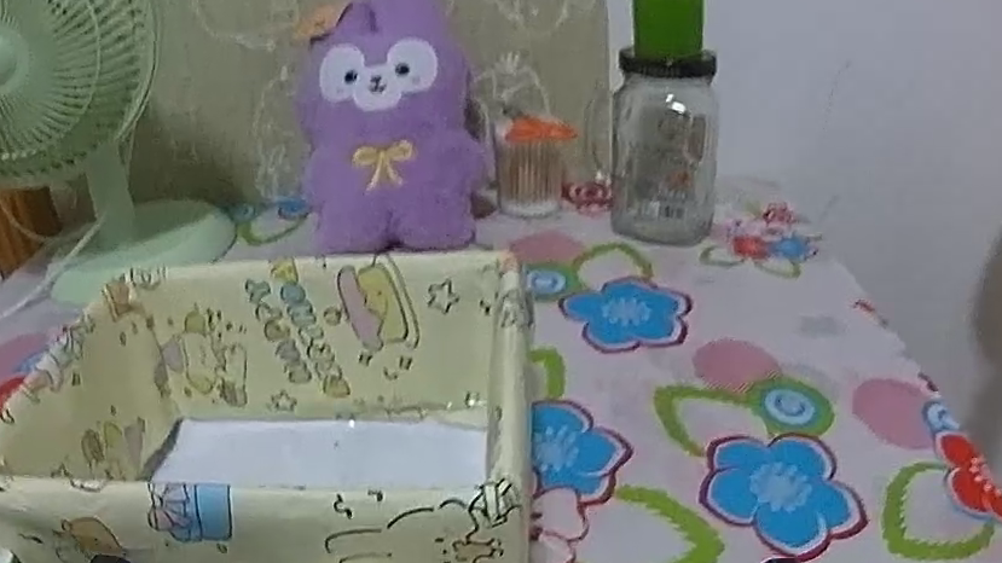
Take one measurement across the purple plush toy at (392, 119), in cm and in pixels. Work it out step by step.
Physical size ≈ 12.3 cm
Endpoints: (304, 127), (464, 113)
Apparent size = √((464 − 304)² + (127 − 113)²) = 161 px
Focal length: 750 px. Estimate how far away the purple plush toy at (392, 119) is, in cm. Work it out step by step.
Depth = focal length × physical size / apparent size = 750 × 12.3 / 161 = 57.3 cm
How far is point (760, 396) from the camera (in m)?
0.376
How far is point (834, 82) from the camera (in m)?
0.582
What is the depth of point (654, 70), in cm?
47.0
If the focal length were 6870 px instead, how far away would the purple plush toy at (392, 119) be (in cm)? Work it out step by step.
Depth = focal length × physical size / apparent size = 6870 × 12.3 / 161 = 524.9 cm
